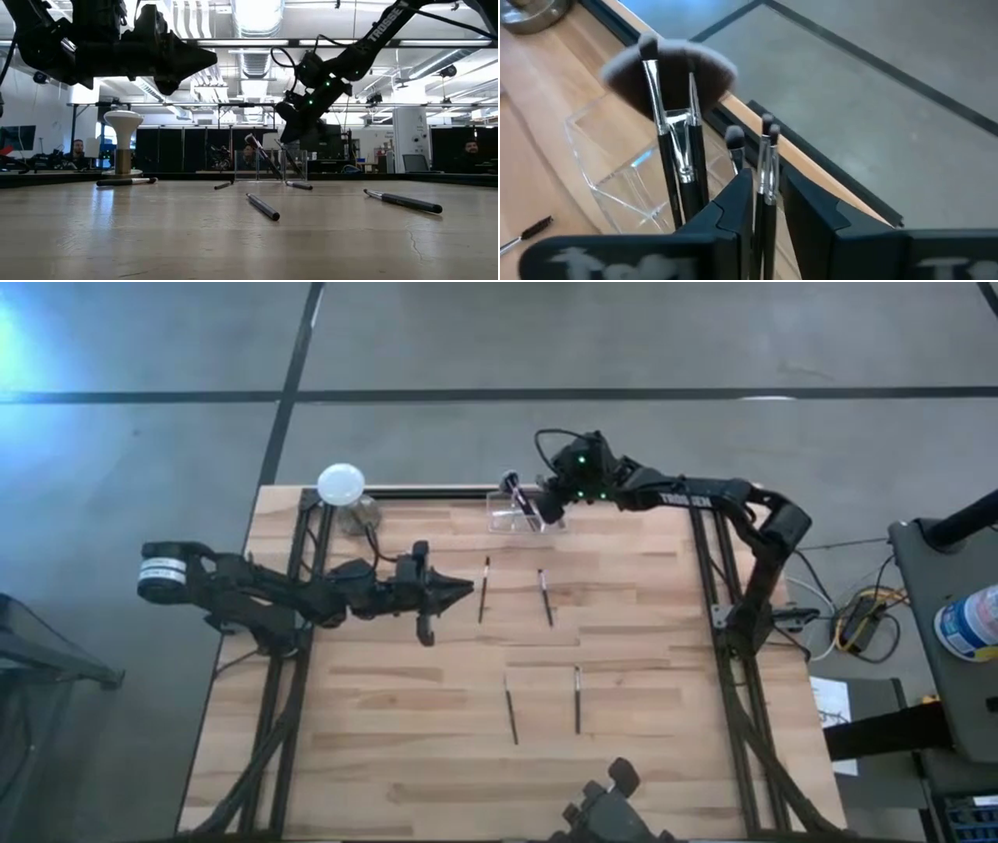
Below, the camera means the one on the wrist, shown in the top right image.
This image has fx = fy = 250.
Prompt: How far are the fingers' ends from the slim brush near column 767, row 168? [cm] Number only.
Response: 0.8

